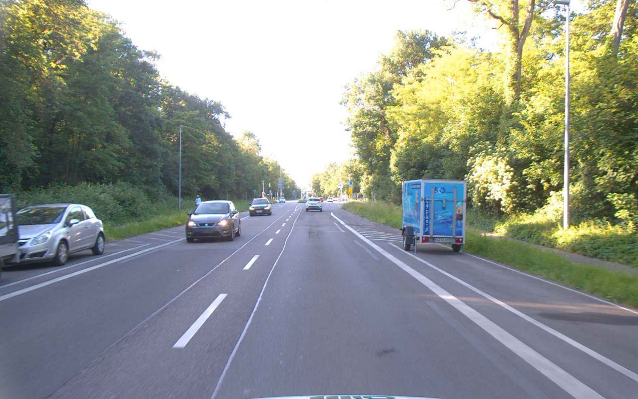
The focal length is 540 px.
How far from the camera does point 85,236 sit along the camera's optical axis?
1445cm

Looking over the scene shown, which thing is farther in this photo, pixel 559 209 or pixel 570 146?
pixel 559 209

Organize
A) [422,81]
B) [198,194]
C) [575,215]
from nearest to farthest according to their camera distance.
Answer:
[575,215]
[422,81]
[198,194]

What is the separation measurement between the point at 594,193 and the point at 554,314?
54.9ft

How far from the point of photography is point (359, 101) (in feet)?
225

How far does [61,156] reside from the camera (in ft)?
154

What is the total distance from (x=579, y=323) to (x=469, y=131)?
26.6 metres

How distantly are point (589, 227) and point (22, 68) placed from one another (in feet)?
75.1

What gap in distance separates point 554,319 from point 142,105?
47.0 metres

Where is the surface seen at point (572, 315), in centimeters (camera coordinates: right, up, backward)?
(339, -155, -734)

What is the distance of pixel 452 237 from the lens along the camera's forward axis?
15607 mm

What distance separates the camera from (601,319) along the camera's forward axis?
282 inches

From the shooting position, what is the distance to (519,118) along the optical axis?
27.1 metres

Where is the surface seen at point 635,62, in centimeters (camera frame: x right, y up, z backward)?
(1225, 502, -2109)

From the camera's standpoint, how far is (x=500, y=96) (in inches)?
1280

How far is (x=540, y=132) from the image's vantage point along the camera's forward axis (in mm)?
26068

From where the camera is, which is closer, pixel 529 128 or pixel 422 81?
pixel 529 128

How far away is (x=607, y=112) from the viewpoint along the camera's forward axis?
20.1 m

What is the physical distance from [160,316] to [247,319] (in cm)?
117

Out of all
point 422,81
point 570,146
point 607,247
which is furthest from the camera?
point 422,81

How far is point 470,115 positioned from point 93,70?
27.3 metres

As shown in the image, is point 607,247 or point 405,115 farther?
point 405,115

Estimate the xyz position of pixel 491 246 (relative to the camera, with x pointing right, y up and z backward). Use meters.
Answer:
(4.89, -1.41, -15.68)
